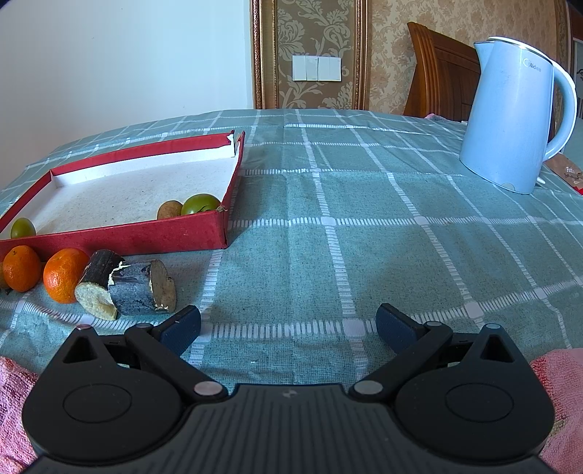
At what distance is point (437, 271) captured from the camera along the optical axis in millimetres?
185

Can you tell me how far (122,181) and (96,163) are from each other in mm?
72

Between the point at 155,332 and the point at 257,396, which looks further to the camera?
the point at 155,332

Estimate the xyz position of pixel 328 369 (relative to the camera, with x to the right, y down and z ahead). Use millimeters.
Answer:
(20, 65, 131)

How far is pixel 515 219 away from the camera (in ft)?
0.803

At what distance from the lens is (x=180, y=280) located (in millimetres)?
179

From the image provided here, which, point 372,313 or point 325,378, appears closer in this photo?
point 325,378

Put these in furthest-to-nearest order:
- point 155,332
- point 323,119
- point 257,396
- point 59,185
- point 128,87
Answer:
point 128,87, point 323,119, point 59,185, point 155,332, point 257,396

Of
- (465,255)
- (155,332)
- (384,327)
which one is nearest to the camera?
(155,332)

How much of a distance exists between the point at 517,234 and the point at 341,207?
0.206 metres

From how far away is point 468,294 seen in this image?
165mm

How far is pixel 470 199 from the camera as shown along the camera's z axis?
0.901 feet

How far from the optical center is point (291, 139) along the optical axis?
0.410 m

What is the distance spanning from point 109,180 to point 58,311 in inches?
8.78

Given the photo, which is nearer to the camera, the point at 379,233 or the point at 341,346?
the point at 341,346

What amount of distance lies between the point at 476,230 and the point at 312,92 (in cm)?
77.6

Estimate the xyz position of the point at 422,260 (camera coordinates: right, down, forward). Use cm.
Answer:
(10.4, 1.4, 19.4)

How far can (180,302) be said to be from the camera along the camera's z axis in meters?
0.165

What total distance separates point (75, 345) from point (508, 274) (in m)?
0.283

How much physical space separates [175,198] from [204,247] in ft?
0.327

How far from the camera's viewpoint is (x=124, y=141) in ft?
1.541

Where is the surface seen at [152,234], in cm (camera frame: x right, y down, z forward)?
(-10.1, -0.6, 18.5)

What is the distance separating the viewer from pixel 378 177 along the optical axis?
30.7 cm
